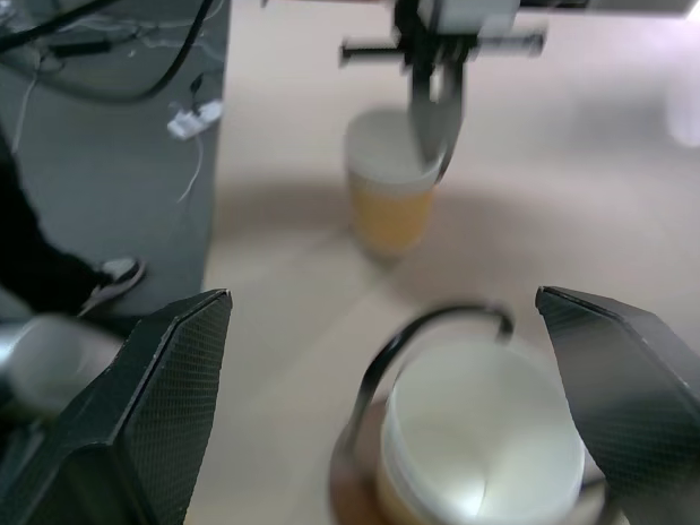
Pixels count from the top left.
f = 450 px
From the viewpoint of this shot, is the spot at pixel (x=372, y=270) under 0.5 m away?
Yep.
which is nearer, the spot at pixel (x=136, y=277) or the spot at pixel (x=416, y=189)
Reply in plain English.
The spot at pixel (x=416, y=189) is closest.
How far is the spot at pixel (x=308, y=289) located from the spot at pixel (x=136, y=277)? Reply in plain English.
Straight line: 1.037 m.
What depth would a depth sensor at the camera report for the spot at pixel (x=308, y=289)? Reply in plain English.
Maybe 0.323 m.
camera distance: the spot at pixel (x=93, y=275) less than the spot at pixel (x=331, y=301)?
Nope.
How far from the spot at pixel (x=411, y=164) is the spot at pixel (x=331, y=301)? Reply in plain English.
~0.109 m
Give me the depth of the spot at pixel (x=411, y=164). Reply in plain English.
0.296 m.
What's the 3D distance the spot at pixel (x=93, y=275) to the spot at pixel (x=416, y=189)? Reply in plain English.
About 1.113 m, straight-line.
